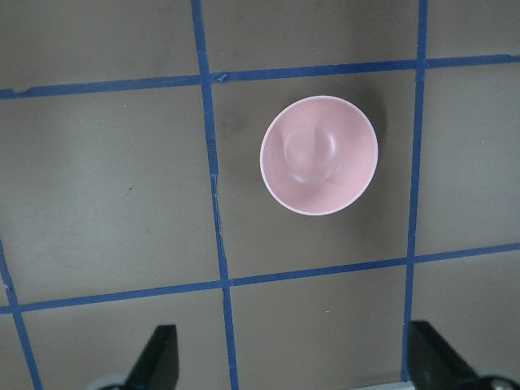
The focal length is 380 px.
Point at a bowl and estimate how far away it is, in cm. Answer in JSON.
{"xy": [318, 154], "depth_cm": 42.3}
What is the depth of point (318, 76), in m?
0.403
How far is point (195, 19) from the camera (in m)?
0.371
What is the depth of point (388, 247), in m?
0.471
